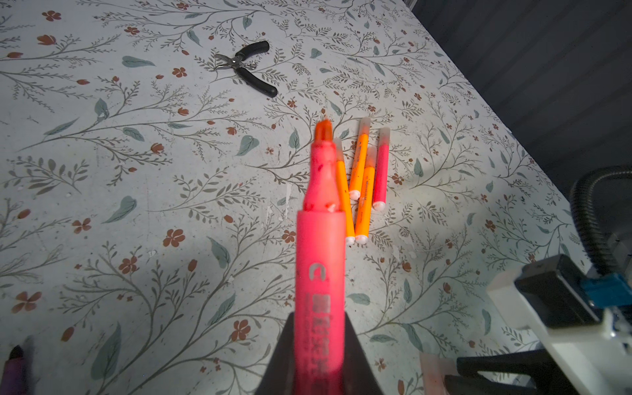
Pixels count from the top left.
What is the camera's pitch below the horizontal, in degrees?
58 deg

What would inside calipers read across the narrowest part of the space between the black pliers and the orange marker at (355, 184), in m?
0.124 m

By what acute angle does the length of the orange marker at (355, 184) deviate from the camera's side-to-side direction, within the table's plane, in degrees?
76 deg

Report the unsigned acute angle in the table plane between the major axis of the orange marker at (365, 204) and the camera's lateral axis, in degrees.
76 deg

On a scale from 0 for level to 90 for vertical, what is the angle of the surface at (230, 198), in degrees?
0 deg

